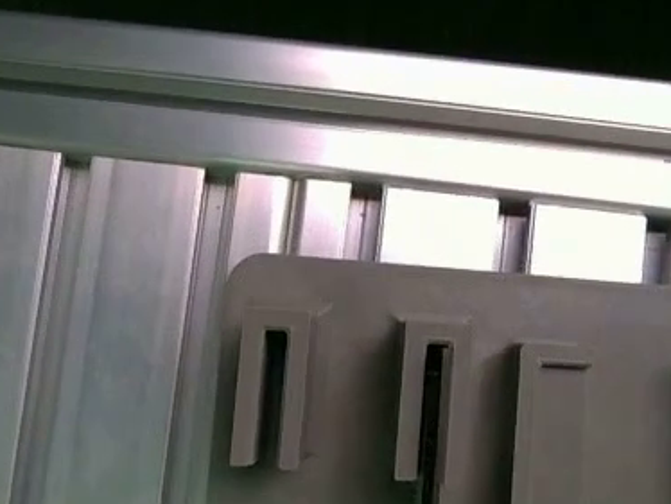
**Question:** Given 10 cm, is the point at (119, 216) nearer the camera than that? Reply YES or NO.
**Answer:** NO

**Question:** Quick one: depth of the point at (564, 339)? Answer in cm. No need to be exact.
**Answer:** 18 cm

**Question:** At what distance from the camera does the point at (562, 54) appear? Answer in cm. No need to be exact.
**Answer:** 100 cm

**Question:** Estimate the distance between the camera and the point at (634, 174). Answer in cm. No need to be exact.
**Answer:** 19 cm

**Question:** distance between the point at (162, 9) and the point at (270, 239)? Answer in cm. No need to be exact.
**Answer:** 92 cm

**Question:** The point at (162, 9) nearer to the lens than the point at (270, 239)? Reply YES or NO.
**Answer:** NO

